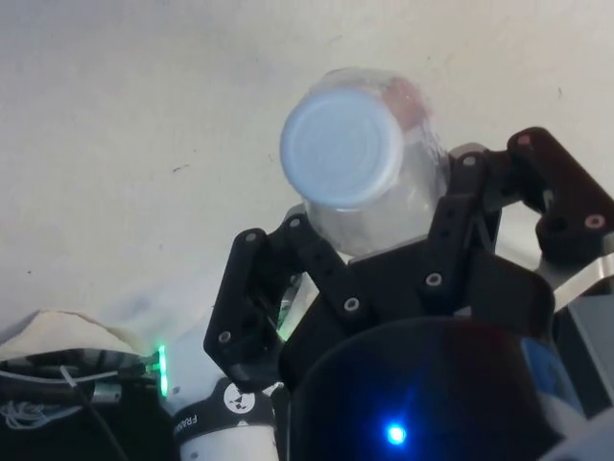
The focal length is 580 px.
- Check the photo: how much farther is pixel (253, 211) than pixel (154, 135) (mm)? Leave out the unit.
= 116
- Distance from camera: which is greater, pixel (97, 17) or pixel (153, 133)?
= pixel (153, 133)
- Which has the larger depth value, pixel (479, 132) or pixel (418, 61)?
= pixel (479, 132)
- Camera-to-pixel (567, 148) range (mm)? Leave out the unit.
= 597
- How far is pixel (153, 133) away from pixel (418, 61) (mm)? Leave out the unit.
= 213
